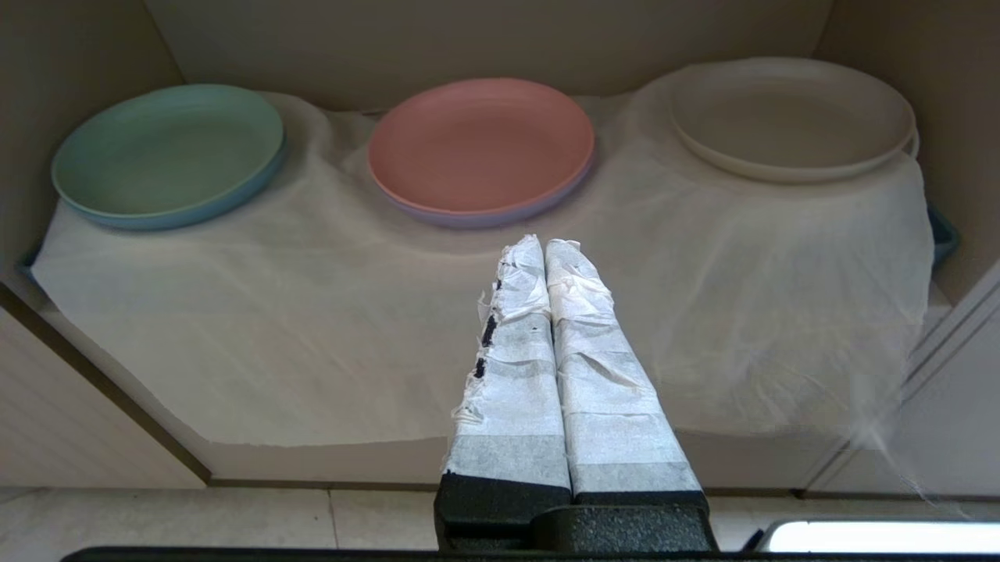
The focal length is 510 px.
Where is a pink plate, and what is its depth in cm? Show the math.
Pixel: (480, 147)
Endpoints: (368, 154), (593, 142)
Size in pixels = sqrt((593 - 368)^2 + (154 - 142)^2) = 225 px
Actual size ≈ 19.3 cm
Distance from the camera = focal length * actual size / size in pixels = 510 * 19.3 / 225 = 43.7 cm
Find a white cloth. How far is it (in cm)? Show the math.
Pixel: (279, 313)
Endpoints: (34, 271), (931, 247)
Size in pixels = sqrt((931 - 34)^2 + (271 - 247)^2) = 897 px
Actual size ≈ 71.5 cm
Distance from the camera = focal length * actual size / size in pixels = 510 * 71.5 / 897 = 40.7 cm
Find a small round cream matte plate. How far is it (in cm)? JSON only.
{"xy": [790, 119], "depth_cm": 47.8}
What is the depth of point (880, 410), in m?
0.458
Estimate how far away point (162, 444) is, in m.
0.551
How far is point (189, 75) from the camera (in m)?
0.631
